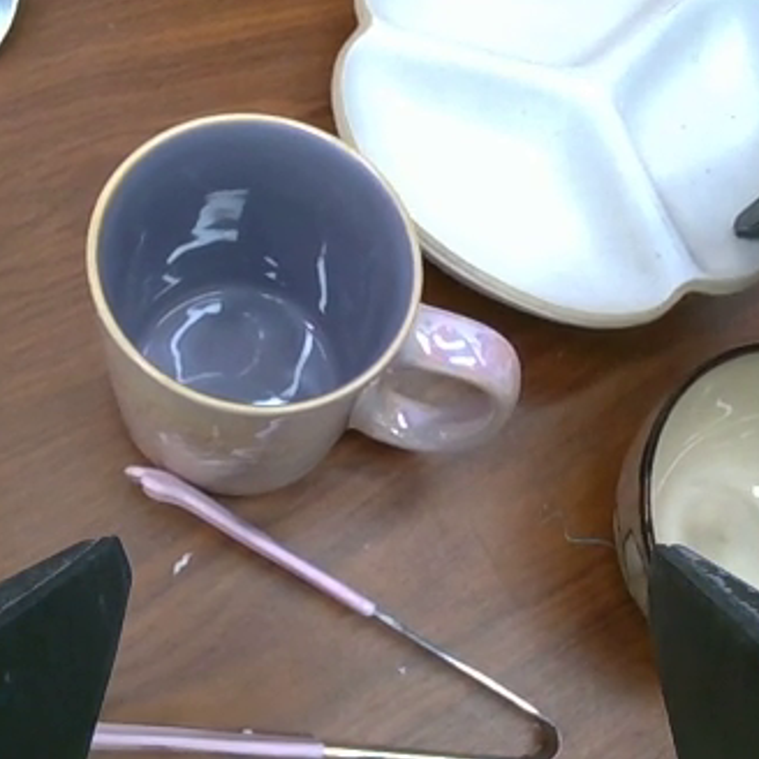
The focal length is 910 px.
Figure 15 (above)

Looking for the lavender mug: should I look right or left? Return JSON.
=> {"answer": "left"}
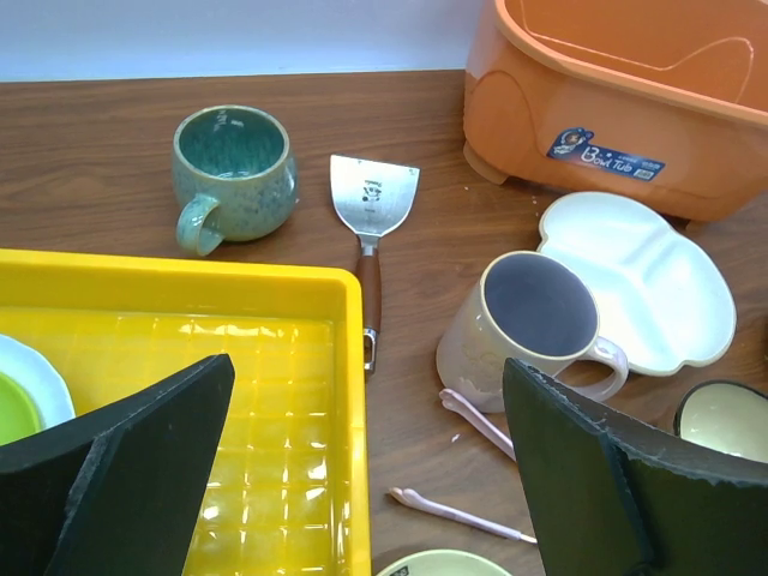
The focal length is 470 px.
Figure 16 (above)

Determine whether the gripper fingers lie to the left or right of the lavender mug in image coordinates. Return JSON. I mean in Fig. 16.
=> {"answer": "left"}
